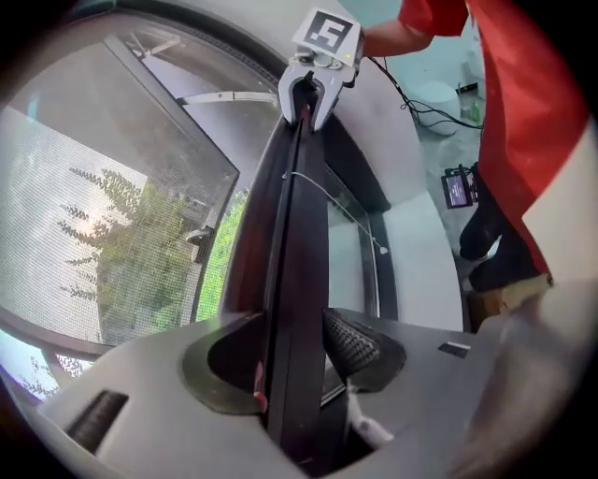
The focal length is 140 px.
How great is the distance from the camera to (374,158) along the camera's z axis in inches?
19.78

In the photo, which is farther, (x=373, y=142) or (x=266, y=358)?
(x=373, y=142)

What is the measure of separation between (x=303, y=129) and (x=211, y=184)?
15.90 inches

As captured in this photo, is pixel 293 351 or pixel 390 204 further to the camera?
pixel 390 204

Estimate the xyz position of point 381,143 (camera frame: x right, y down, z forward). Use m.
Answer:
(0.324, -0.372, 0.446)

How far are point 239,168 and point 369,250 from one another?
0.761 meters

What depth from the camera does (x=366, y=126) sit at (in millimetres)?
399

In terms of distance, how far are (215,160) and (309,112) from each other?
387 mm

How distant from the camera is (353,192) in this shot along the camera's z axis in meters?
0.655

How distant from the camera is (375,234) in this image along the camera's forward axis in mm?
732

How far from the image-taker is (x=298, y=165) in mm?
150

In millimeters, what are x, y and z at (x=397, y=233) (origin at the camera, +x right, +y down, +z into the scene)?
(526, -28, 664)

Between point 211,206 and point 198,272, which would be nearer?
point 198,272

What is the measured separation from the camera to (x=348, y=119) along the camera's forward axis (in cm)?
38.2

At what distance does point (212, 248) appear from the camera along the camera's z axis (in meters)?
0.407

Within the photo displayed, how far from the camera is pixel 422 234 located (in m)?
0.572

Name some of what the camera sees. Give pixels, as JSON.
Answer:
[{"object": "open window sash", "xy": [122, 224]}, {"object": "thin white pull cord", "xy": [355, 220]}]

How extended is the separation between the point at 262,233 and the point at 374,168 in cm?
63.8
